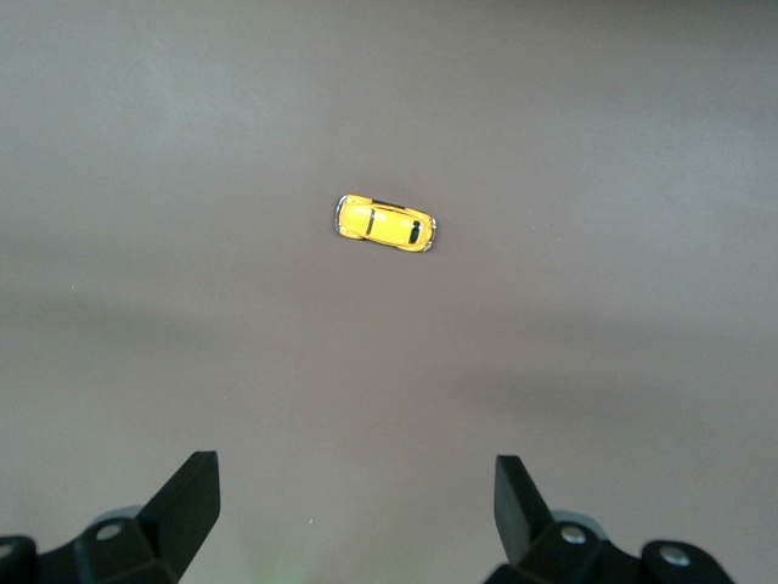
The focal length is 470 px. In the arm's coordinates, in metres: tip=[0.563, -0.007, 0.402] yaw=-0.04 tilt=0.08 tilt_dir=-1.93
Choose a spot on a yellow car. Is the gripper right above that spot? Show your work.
Yellow car: pixel (362, 218)
Going straight down, the gripper lands at: (387, 279)
Error right in the picture ≈ -0.026 m
Error up in the picture ≈ 0.074 m
Picture right, in the arm's axes = (cos(yaw), sin(yaw)) = (cos(-0.04), sin(-0.04)) = (0.999, -0.040)
Picture up, in the arm's axes = (-sin(yaw), cos(yaw)) = (0.040, 0.999)
Move = error right × picture right + error up × picture up = -0.026 × (0.999, -0.040) + 0.074 × (0.040, 0.999) = (-0.023, 0.075) m
New position = tip + move = (0.563, -0.007) + (-0.023, 0.075) = (0.540, 0.068) m
Length of the move = √((-0.023)² + 0.075²) = 0.078 m
Lined up (within 0.02 m)? 0.078 ≥ 0.02, so no
